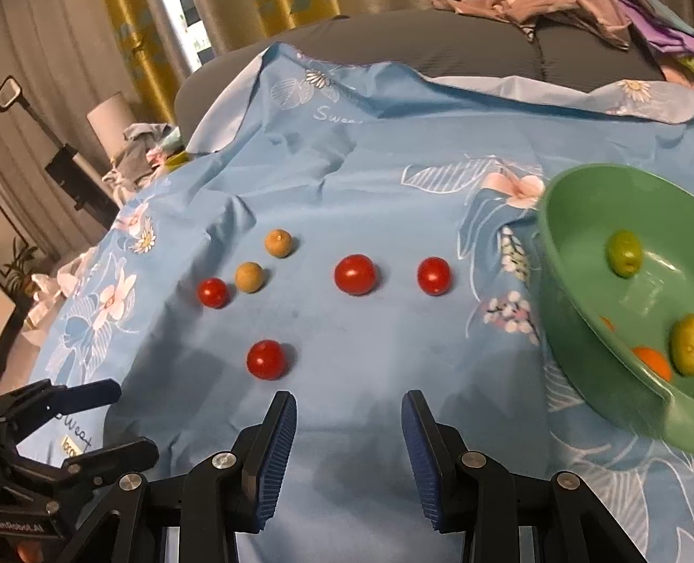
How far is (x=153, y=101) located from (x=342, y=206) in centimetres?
115.3

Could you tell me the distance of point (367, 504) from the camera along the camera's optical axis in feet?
0.417

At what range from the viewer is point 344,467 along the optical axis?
0.138 meters

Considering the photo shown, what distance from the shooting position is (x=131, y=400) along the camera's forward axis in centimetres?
20.1

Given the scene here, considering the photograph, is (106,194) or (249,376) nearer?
(249,376)

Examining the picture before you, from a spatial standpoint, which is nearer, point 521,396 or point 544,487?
point 544,487

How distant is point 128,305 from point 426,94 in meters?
0.542

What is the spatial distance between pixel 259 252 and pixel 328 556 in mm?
275

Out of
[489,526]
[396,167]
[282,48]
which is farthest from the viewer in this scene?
[282,48]

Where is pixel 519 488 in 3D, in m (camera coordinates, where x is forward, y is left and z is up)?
(0.063, -0.045, -0.053)

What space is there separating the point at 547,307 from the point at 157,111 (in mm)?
1374

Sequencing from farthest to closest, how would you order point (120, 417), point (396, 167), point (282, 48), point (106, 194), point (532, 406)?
point (106, 194), point (282, 48), point (396, 167), point (120, 417), point (532, 406)

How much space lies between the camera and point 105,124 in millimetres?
830

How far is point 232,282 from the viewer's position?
301mm

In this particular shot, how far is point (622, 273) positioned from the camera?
192mm

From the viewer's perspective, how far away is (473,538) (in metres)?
0.047

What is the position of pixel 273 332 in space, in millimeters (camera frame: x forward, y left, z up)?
(247, 57, -39)

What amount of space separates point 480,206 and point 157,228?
0.396 metres

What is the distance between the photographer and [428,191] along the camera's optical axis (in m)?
0.303

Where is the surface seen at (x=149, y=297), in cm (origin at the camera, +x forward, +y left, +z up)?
(32.0, 22.3, -1.2)

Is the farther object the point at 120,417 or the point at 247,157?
the point at 247,157

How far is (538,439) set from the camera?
118 millimetres

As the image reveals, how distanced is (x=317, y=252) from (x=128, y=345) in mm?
219
